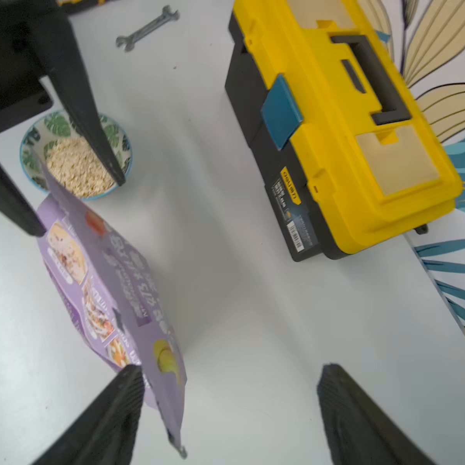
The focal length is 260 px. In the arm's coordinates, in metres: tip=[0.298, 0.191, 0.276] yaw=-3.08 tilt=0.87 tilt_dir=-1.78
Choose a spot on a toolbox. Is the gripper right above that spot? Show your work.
Toolbox: pixel (360, 175)
Going straight down, the gripper lands at: (168, 346)
Gap right in the image ≈ 0.158 m
Gap up in the image ≈ 0.156 m
Image right, in the arm's axes = (cos(yaw), sin(yaw)) = (cos(-3.08), sin(-3.08)) = (-0.998, -0.062)
Image up, in the arm's axes = (-sin(yaw), cos(yaw)) = (0.062, -0.998)
Move = gap right * image right + gap up * image up = 0.158 * (-0.998, -0.062) + 0.156 * (0.062, -0.998) = (-0.148, -0.165) m
Goal = tip + move = (0.298, 0.191) + (-0.148, -0.165) = (0.150, 0.026) m
Length of the move = sqrt((-0.148)^2 + (-0.165)^2) = 0.222 m
Lined up (within 0.02 m)? 0.222 >= 0.02, so no
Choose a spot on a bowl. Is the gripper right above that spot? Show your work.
Bowl: pixel (52, 128)
Going straight down, the gripper lands at: (168, 346)
Gap right in the image ≈ -0.174 m
Gap up in the image ≈ 0.244 m
Image right, in the arm's axes = (cos(yaw), sin(yaw)) = (cos(-3.08), sin(-3.08)) = (-0.998, -0.062)
Image up, in the arm's axes = (-sin(yaw), cos(yaw)) = (0.062, -0.998)
Move = gap right * image right + gap up * image up = -0.174 * (-0.998, -0.062) + 0.244 * (0.062, -0.998) = (0.189, -0.233) m
Goal = tip + move = (0.298, 0.191) + (0.189, -0.233) = (0.487, -0.042) m
Length of the move = sqrt(0.189^2 + (-0.233)^2) = 0.300 m
Lined up (within 0.02 m)? 0.300 >= 0.02, so no
